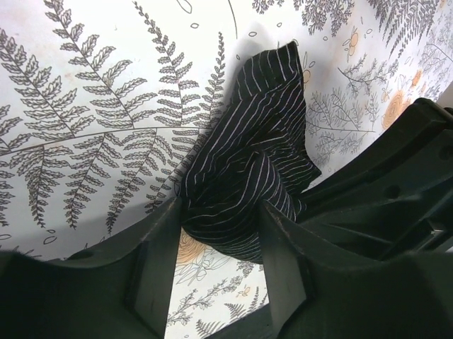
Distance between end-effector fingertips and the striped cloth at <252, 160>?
~3.0 cm.
